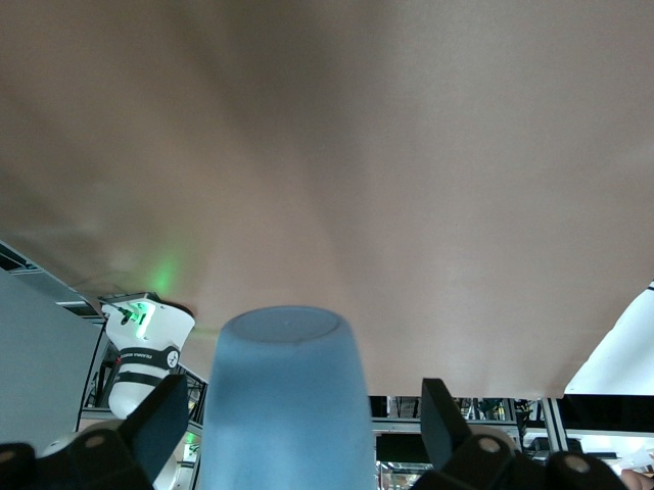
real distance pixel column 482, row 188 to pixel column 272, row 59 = 31.4 cm
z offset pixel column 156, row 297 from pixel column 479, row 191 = 35.3 cm
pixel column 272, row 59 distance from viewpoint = 40.7 cm
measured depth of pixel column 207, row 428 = 15.9 cm
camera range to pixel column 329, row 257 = 69.7 cm
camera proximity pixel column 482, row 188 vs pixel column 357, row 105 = pixel column 357, row 105
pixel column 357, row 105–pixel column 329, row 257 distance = 31.0 cm
